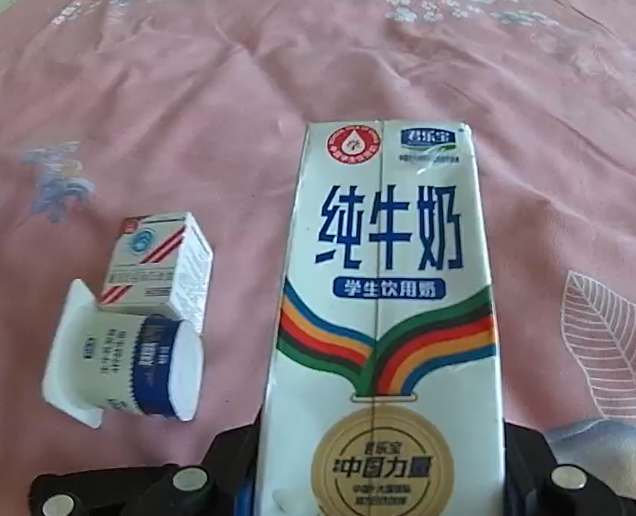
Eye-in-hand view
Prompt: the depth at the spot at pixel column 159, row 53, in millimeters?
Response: About 460mm

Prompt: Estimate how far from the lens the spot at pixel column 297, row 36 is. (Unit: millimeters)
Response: About 451mm

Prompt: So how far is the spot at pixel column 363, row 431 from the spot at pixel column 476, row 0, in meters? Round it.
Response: About 0.59m

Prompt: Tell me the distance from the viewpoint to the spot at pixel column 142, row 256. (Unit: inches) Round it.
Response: About 9in

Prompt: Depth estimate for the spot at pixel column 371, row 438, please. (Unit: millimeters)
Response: About 79mm

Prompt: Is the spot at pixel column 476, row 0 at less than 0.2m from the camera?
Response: No

